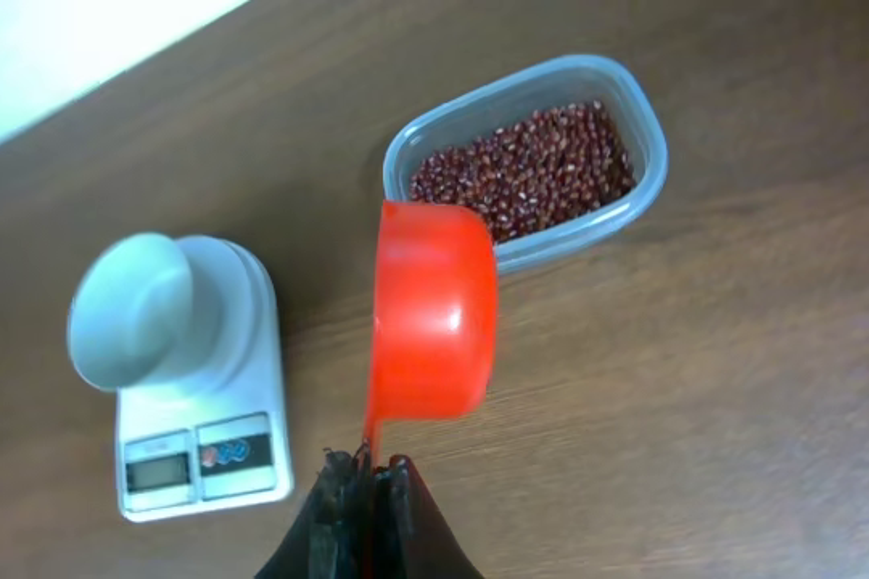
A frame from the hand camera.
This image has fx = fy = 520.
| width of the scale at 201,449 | 5.4 inches |
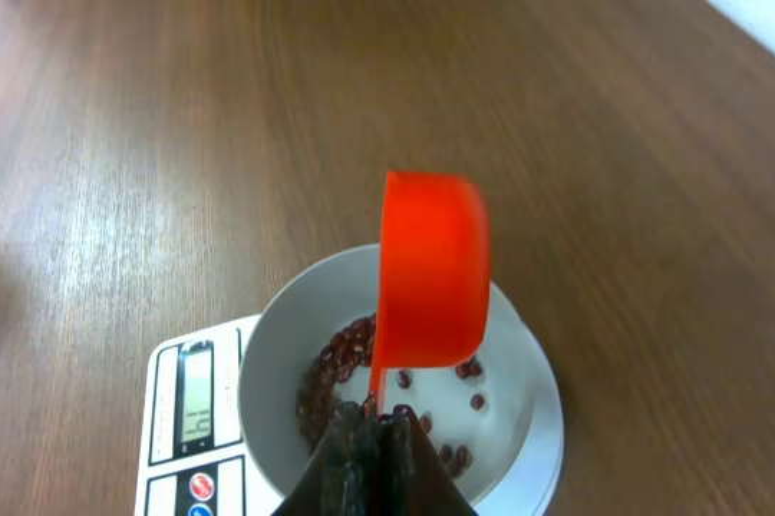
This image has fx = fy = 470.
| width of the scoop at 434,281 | 1.0 inches |
